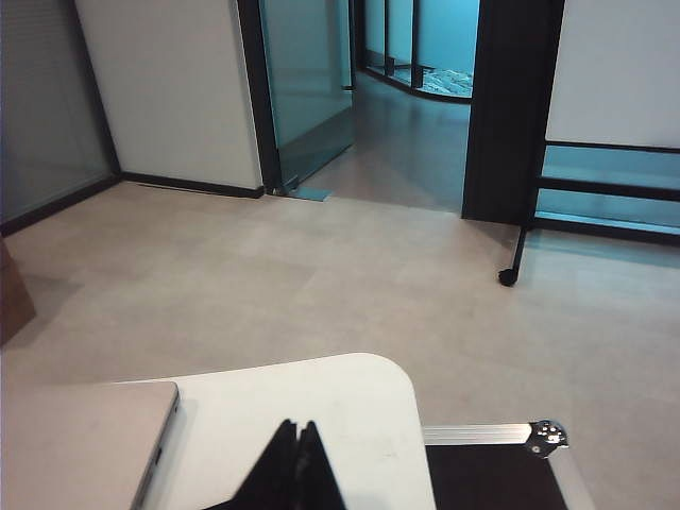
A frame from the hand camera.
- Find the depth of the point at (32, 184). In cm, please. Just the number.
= 245.6
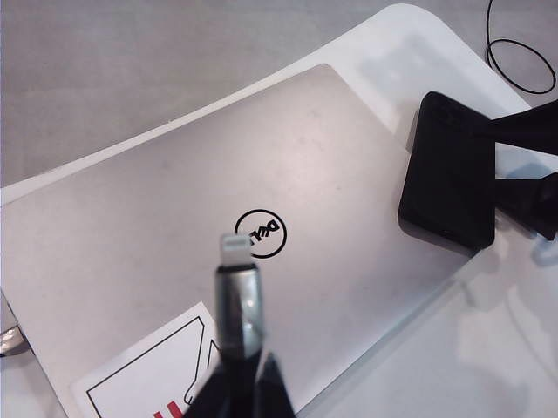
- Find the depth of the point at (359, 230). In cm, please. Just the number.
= 32.0
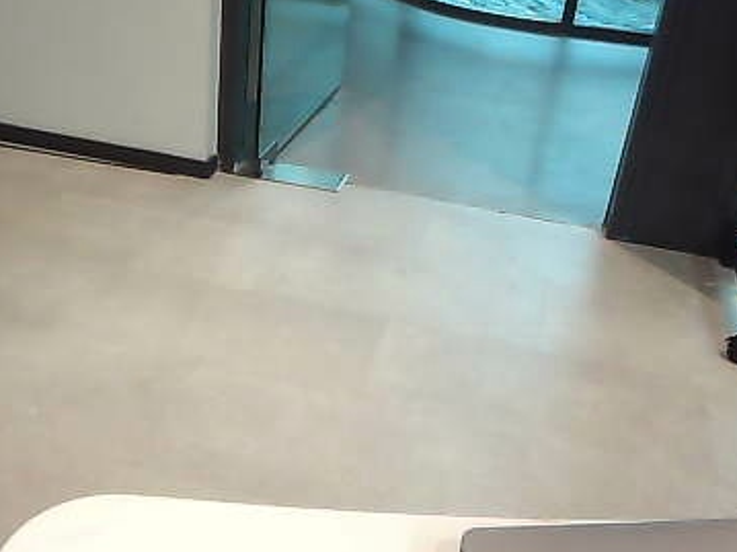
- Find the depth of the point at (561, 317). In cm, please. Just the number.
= 208.8
